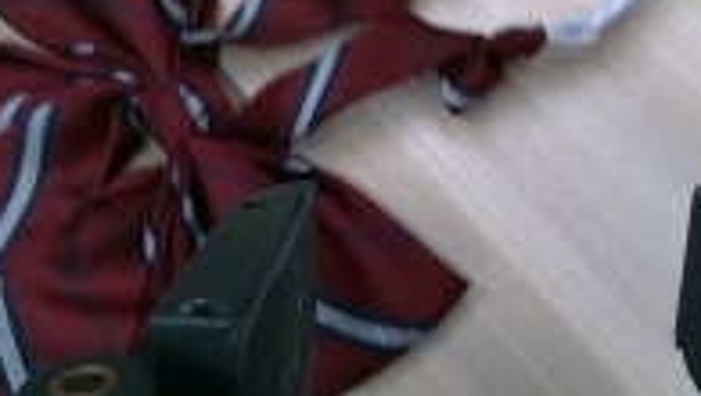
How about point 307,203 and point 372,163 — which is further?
point 372,163

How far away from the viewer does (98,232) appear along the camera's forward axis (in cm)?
16.6

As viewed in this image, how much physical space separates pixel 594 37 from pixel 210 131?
86 millimetres

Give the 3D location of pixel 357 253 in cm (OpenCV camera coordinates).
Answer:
(0.2, 1.1, 15.8)

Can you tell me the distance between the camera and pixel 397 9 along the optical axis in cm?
17.1

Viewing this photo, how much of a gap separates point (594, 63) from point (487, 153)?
32 mm

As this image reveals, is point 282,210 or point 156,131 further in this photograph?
point 156,131

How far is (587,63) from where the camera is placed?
170 mm

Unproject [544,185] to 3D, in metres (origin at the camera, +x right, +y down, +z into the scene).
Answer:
(0.042, -0.003, 0.164)

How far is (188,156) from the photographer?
15.9cm

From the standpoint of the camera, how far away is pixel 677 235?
15.8 cm

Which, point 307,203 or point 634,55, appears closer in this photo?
point 307,203

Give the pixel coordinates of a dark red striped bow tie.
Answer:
(95, 153)

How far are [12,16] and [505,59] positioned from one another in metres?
0.108

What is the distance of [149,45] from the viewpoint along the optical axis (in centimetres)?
16.5

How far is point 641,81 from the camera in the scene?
0.168 meters

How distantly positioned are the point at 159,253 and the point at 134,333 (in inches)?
0.70

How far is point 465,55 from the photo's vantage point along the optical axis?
0.162 m
